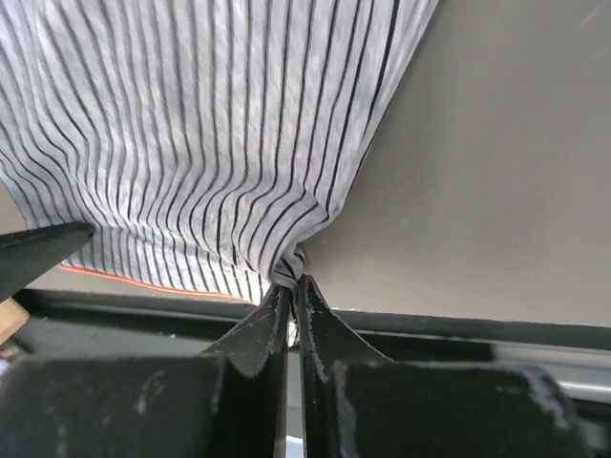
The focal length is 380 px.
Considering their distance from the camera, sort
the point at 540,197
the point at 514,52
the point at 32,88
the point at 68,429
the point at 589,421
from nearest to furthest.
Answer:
the point at 68,429 < the point at 514,52 < the point at 540,197 < the point at 32,88 < the point at 589,421

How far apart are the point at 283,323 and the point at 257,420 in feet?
0.149

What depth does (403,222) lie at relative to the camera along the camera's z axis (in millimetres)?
138

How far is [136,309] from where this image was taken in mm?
271

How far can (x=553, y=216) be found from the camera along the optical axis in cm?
11.8

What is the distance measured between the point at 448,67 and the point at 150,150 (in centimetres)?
10.9

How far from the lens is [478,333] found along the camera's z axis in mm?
185

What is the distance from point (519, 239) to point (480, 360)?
84mm

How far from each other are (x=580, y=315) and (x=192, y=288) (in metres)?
0.164

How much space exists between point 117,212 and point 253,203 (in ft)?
0.226

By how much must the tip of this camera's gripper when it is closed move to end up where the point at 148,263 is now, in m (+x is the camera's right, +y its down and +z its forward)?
(-0.073, -0.005, 0.032)

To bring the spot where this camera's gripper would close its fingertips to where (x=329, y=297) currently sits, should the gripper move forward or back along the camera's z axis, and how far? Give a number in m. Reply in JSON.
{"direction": "forward", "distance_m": 0.030}

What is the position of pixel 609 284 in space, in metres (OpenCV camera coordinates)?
(0.105, 0.018, 0.127)

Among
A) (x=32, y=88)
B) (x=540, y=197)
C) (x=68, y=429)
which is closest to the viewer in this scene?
(x=68, y=429)

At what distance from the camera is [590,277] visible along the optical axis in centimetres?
12.8

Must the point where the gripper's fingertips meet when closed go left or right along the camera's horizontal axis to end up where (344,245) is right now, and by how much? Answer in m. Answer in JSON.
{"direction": "right", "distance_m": 0.020}

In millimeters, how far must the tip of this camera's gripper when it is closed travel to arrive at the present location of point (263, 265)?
16

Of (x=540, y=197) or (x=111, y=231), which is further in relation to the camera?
(x=111, y=231)

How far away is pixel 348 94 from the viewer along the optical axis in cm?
11.3

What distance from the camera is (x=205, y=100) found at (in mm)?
126

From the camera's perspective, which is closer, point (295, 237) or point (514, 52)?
point (514, 52)

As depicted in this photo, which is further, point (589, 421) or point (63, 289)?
point (63, 289)

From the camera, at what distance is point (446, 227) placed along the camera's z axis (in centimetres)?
13.3

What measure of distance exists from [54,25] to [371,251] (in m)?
0.138

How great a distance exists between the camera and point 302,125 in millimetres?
122

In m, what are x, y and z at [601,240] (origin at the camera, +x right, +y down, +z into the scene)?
(0.095, 0.003, 0.118)

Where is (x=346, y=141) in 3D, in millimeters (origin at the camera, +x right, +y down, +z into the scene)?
(13, -29, 121)
